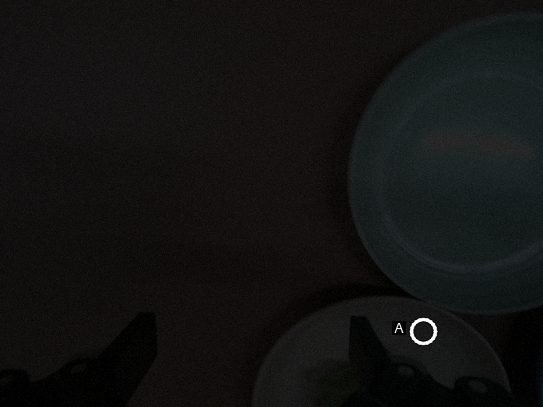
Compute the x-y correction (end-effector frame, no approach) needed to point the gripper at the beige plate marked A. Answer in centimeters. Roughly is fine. Right by 13 centimeters, down by 4 centimeters.
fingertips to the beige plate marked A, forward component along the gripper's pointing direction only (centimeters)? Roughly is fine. Approximately 9 centimeters.
